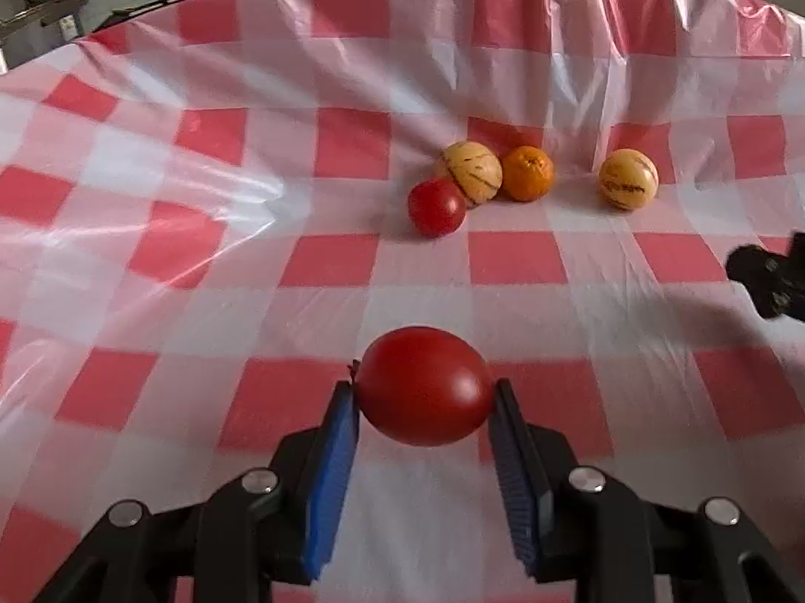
(1) Would rotating the camera to the right push the orange at (527, 174) further from the centre of view? Answer in JSON.
Solution: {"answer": "no"}
(2) To back away from the orange at (527, 174), should the gripper move toward the right or left side of the image? Answer in JSON.
Solution: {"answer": "left"}
